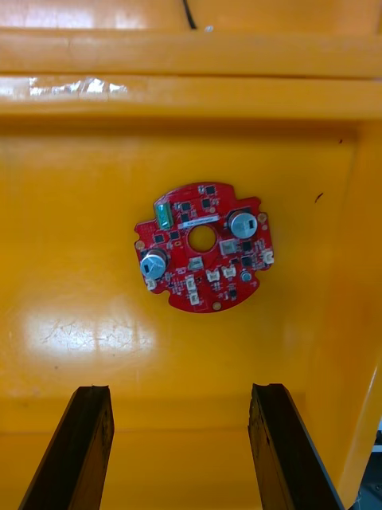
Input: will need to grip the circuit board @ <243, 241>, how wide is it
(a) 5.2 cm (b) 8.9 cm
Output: b
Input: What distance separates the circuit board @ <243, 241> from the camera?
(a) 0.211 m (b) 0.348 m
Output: a
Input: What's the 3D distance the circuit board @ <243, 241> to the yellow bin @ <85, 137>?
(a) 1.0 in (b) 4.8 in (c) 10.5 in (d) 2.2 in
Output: b
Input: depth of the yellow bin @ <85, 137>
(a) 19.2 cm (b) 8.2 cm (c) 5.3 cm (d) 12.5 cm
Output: a
